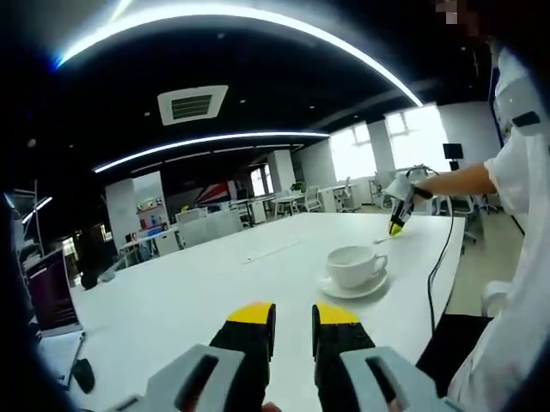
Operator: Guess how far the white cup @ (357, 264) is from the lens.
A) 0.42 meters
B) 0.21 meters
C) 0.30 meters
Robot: C
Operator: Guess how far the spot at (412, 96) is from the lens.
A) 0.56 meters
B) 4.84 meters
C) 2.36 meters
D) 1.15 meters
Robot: C
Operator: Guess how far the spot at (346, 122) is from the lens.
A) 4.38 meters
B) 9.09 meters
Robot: A
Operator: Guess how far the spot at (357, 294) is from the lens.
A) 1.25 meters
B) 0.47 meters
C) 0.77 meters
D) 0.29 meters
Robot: D
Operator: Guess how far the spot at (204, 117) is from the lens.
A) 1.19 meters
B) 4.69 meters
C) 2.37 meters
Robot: C
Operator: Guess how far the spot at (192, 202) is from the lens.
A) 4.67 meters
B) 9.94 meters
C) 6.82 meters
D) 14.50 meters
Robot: A
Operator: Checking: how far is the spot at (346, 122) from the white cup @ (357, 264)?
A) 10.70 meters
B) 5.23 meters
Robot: B
